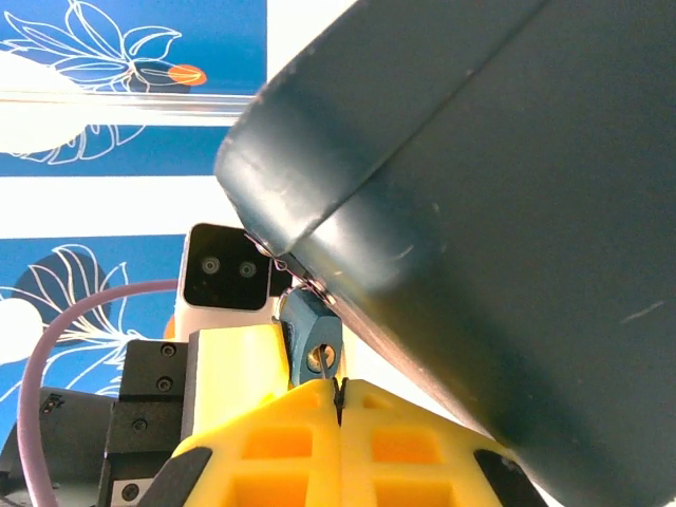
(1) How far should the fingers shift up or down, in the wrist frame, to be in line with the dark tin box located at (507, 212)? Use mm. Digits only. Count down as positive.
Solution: -52
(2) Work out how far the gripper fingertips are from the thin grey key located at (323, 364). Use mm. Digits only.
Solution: 23
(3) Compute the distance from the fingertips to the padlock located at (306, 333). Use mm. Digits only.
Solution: 25
